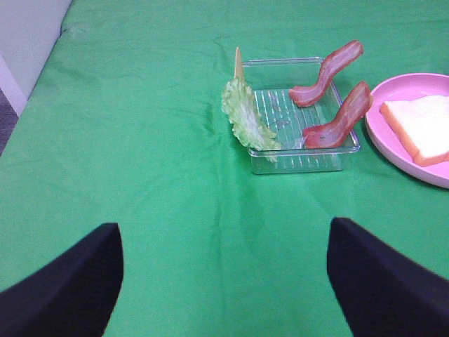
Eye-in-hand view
How deep is the bread relative to the fingertips, in the gripper's pointing direction? Answer in centimeters. Format: JSON -> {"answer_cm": 35}
Distance of the orange crust from the gripper fingertips? Answer in centimeters. Format: JSON -> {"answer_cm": 43}
Am I to the right of the bread, meaning I should slide left? Format: JSON -> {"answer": false}
Distance the end effector must still advance to draw even with the lettuce? Answer in centimeters. Format: JSON -> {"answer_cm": 30}
Should the hand be moved left or right to match up with the lettuce? Format: JSON -> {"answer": "right"}
